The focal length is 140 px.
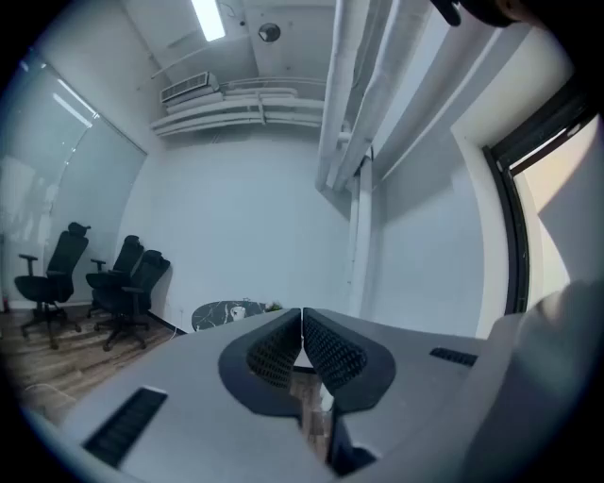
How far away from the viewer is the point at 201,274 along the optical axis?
1.414 meters

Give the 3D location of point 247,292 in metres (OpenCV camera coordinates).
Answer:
(-0.560, 0.551, 1.383)

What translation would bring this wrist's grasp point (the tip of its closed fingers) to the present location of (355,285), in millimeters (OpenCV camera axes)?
(341, 242, 763)

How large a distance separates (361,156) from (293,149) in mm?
1082

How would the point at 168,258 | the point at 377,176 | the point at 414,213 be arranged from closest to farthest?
the point at 414,213 < the point at 377,176 < the point at 168,258

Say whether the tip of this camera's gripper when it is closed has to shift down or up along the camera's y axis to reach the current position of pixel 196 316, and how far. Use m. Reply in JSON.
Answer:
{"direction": "down", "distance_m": 0.449}

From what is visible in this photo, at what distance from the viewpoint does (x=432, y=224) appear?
563mm

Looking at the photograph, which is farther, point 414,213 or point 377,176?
point 377,176

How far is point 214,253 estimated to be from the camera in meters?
1.453

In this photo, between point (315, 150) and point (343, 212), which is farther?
point (315, 150)

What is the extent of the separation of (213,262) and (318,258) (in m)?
1.152

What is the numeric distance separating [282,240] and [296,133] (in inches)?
60.11

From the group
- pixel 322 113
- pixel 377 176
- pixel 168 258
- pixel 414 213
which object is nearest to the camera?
pixel 414 213

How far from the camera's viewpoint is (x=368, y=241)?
35.59 inches

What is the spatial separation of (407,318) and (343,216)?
113.8 centimetres

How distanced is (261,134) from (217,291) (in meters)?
2.148

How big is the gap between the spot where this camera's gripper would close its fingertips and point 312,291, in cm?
136.1

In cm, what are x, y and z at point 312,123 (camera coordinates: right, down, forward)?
(13.2, -138.8, 141.0)

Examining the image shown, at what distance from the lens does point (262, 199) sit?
1552mm

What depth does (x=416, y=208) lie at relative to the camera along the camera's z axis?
2.284 ft

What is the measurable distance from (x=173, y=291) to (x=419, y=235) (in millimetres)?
2463

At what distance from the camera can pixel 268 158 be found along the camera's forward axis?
165.2 centimetres

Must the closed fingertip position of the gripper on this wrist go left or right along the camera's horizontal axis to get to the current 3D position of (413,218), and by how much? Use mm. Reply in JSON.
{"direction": "right", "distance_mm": 656}

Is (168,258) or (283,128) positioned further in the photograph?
(283,128)

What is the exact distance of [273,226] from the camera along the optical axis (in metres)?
1.498

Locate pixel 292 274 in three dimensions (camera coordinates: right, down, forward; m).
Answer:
(-0.097, 0.353, 1.414)

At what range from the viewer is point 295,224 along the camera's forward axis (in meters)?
1.501
